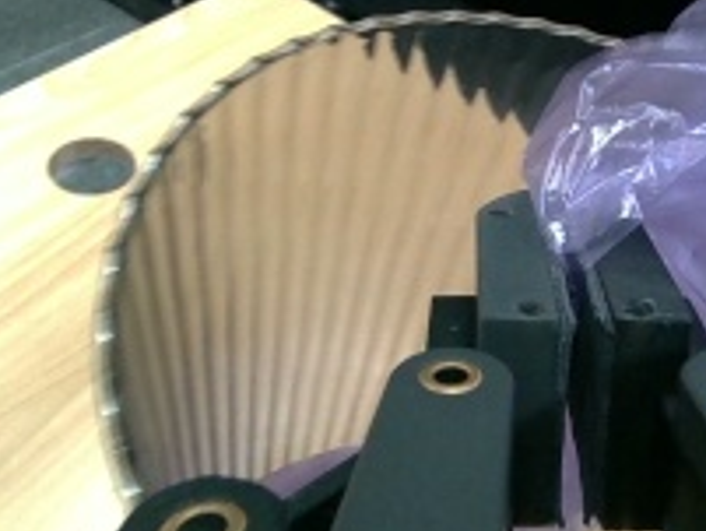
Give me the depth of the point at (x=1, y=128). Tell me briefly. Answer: Roughly 510 mm from the viewpoint.
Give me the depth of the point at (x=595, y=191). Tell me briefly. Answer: Roughly 99 mm from the viewpoint.
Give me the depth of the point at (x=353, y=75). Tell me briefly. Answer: Roughly 207 mm from the viewpoint.
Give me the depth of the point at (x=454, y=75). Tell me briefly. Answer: Roughly 220 mm from the viewpoint.
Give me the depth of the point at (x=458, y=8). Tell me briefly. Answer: Roughly 1437 mm from the viewpoint.
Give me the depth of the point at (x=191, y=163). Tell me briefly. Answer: Roughly 177 mm from the viewpoint.
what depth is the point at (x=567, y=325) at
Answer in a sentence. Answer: That's 82 mm.
